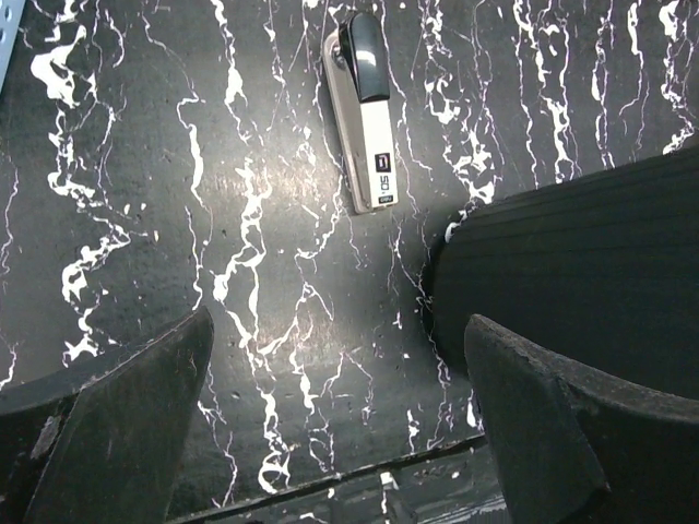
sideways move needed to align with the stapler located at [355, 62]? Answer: Right: 0.4 in.
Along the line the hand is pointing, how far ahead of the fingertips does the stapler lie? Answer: 9.2 in.
